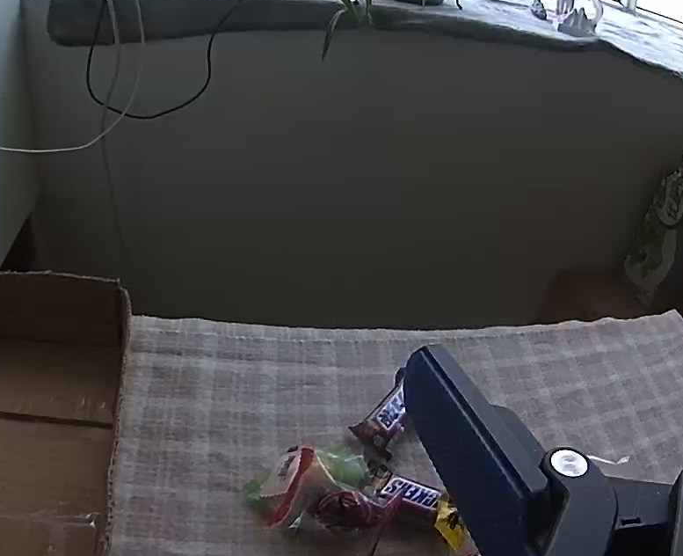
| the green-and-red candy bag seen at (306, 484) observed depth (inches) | 12.6 |
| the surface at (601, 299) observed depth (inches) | 39.0 |
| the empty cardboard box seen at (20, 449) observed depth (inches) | 12.2 |
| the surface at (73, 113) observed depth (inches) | 26.2 |
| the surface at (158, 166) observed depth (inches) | 29.0 |
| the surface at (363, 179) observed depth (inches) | 32.1 |
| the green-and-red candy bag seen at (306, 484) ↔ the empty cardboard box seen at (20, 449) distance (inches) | 7.6 |
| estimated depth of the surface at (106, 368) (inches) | 15.0 |
